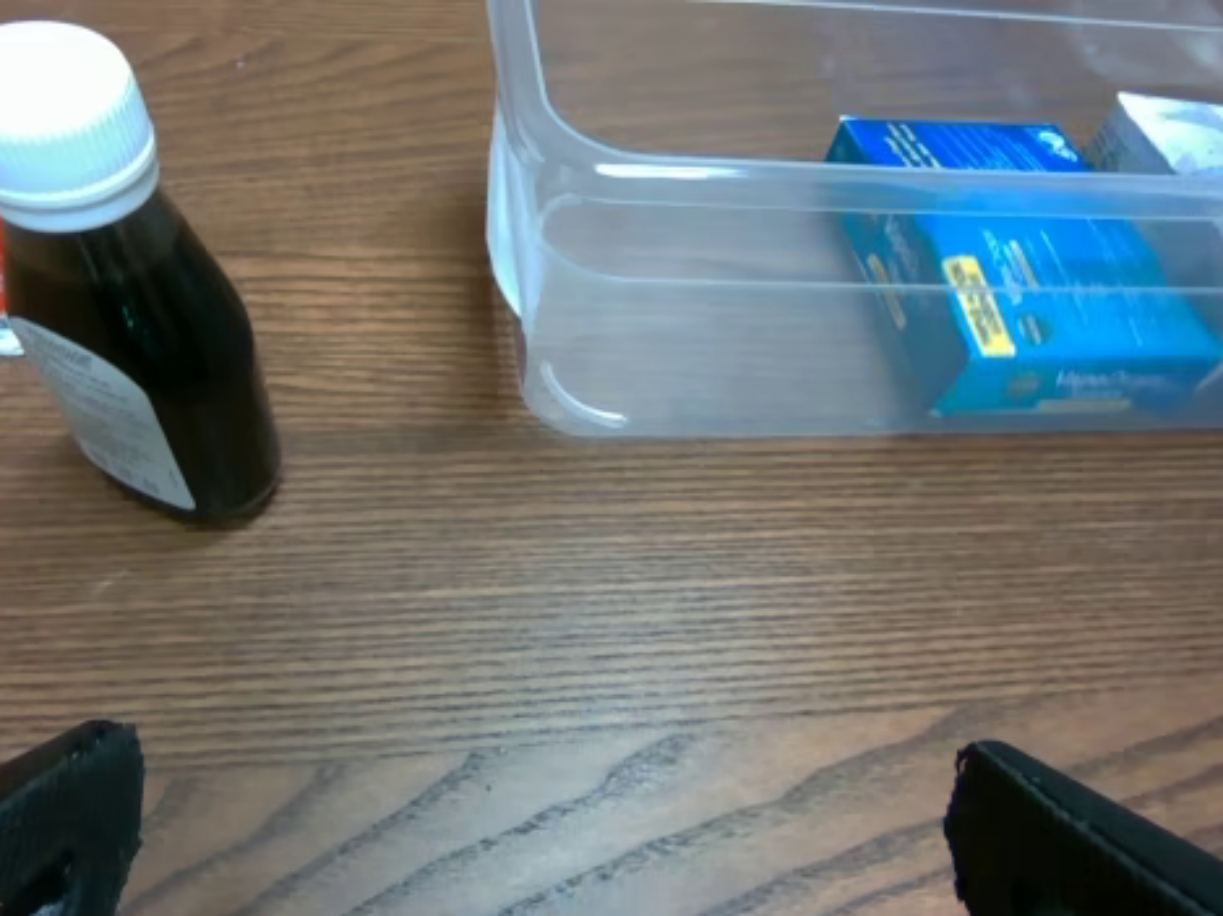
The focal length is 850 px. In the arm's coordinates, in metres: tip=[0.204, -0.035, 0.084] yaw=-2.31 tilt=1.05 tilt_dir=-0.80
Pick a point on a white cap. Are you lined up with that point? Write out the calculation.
White cap: pixel (37, 103)
Spot straight below the gripper: (483, 894)
Error right in the picture: about -0.079 m
Error up in the picture: about 0.091 m
Picture right, in the arm's axes = (cos(yaw), sin(yaw)) = (cos(-2.31), sin(-2.31)) = (-0.674, -0.739)
Picture up, in the arm's axes = (-sin(yaw), cos(yaw)) = (0.739, -0.674)
Move = error right * picture right + error up * picture up = -0.079 * (-0.674, -0.739) + 0.091 * (0.739, -0.674) = (0.120, -0.003) m
Goal = tip + move = (0.204, -0.035) + (0.120, -0.003) = (0.324, -0.038) m
Length of the move = sqrt(0.120^2 + (-0.003)^2) = 0.120 m
Lined up (within 0.02 m)? 0.120 >= 0.02, so no
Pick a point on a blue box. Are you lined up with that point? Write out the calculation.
Blue box: pixel (1057, 330)
Spot straight below the gripper: (483, 894)
Error right in the picture: about 0.147 m
Error up in the picture: about 0.138 m
Picture right, in the arm's axes = (cos(yaw), sin(yaw)) = (cos(-2.31), sin(-2.31)) = (-0.674, -0.739)
Picture up, in the arm's axes = (-sin(yaw), cos(yaw)) = (0.739, -0.674)
Move = error right * picture right + error up * picture up = 0.147 * (-0.674, -0.739) + 0.138 * (0.739, -0.674) = (0.003, -0.202) m
Goal = tip + move = (0.204, -0.035) + (0.003, -0.202) = (0.207, -0.237) m
Length of the move = sqrt(0.003^2 + (-0.202)^2) = 0.202 m
Lined up (within 0.02 m)? 0.202 >= 0.02, so no
